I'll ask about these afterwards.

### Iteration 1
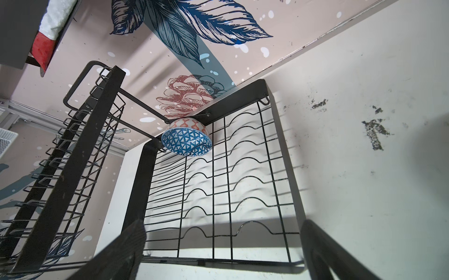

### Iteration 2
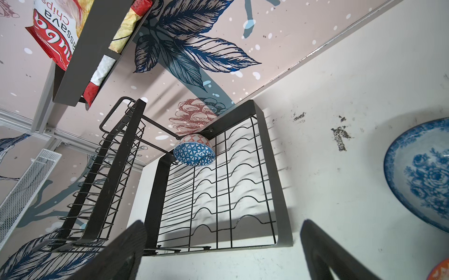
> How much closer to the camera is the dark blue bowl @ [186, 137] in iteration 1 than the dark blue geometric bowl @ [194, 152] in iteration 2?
0.075 metres
